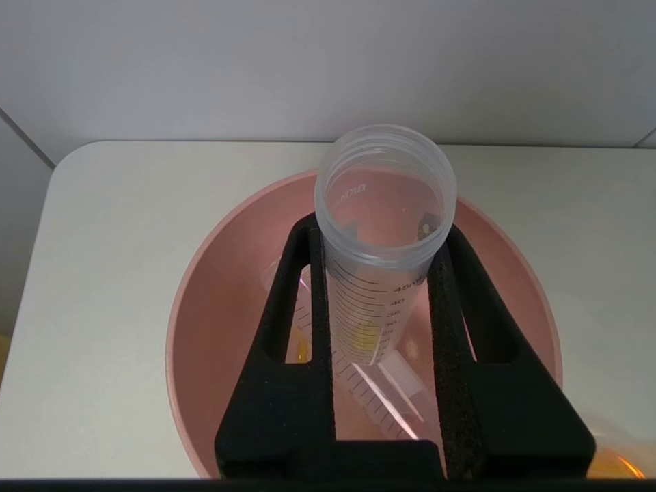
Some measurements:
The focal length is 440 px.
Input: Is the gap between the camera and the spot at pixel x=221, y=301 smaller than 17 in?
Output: Yep.
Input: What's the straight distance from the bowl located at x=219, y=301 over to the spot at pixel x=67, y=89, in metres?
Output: 0.142
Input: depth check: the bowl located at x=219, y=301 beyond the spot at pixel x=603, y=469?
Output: Nope.
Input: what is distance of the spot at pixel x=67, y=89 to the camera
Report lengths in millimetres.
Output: 229
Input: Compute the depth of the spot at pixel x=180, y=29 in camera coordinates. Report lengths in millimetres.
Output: 197
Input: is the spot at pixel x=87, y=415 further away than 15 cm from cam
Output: Yep.
